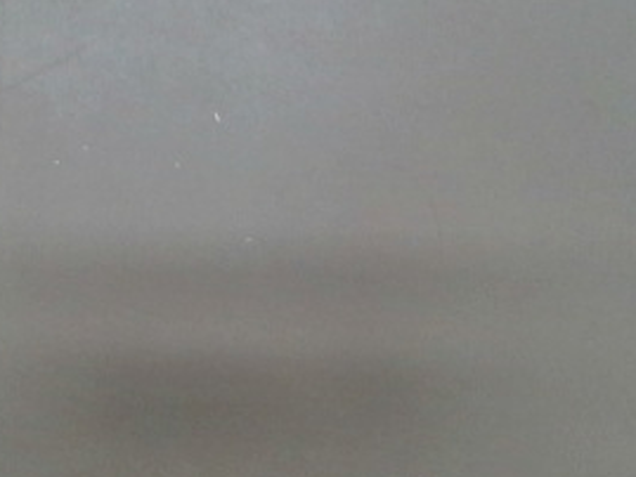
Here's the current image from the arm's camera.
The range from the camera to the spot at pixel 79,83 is 55.4 centimeters.
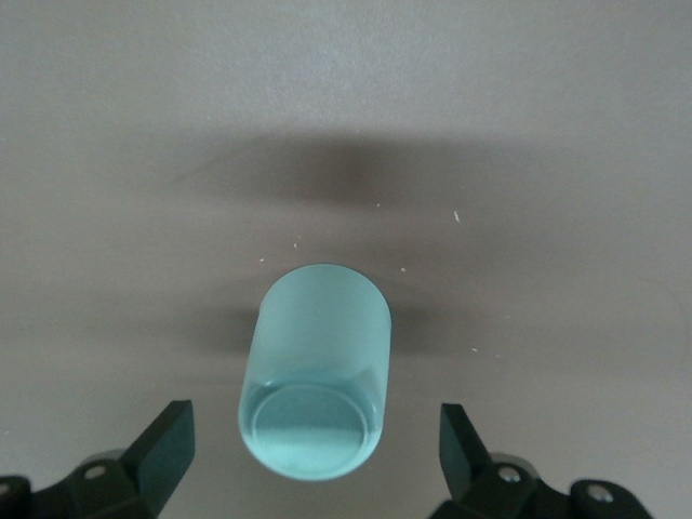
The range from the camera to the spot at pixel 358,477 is 27.5 centimeters.
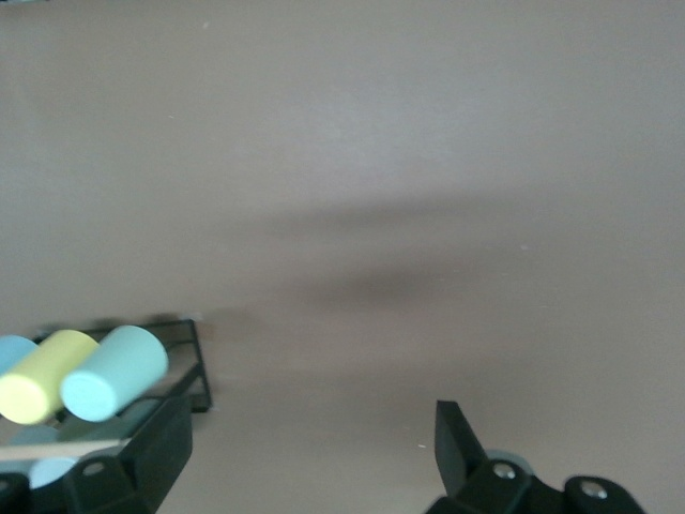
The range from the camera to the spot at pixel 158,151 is 50.4 centimeters.
